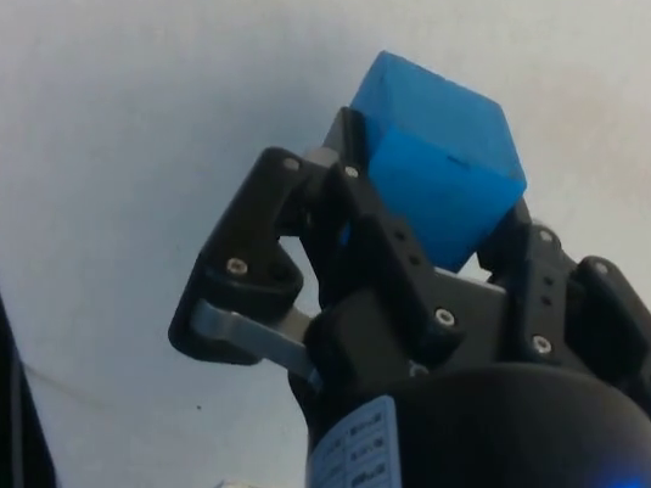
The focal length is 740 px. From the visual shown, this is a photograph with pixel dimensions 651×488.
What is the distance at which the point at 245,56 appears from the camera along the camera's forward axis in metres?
0.370

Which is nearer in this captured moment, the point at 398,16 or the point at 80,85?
the point at 398,16

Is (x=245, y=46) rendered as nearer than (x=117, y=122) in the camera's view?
Yes

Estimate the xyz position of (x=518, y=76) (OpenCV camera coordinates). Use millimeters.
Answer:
(95, -82, 367)

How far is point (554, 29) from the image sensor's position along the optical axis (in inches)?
13.87

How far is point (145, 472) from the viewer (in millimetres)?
584

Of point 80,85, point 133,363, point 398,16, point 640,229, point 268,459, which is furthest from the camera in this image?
point 268,459

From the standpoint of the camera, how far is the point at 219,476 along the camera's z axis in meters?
0.580

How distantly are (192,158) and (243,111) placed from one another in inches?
1.67

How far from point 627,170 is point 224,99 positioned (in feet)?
0.703

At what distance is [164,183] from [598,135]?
23.4cm

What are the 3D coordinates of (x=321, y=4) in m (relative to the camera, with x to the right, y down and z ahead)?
(-0.002, -0.112, 0.353)

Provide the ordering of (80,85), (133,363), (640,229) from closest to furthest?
1. (80,85)
2. (640,229)
3. (133,363)

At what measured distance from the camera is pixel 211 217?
431mm

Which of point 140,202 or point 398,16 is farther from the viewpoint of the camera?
point 140,202

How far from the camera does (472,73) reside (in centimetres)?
36.8

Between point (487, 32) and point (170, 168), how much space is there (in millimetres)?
182

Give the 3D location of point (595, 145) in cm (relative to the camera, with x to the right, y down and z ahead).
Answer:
(14.0, -5.1, 38.6)

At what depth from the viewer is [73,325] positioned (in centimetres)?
49.2

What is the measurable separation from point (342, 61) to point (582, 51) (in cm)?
11.4

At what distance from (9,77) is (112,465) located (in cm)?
32.4

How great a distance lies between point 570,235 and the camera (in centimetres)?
42.0

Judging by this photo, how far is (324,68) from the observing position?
0.371 meters
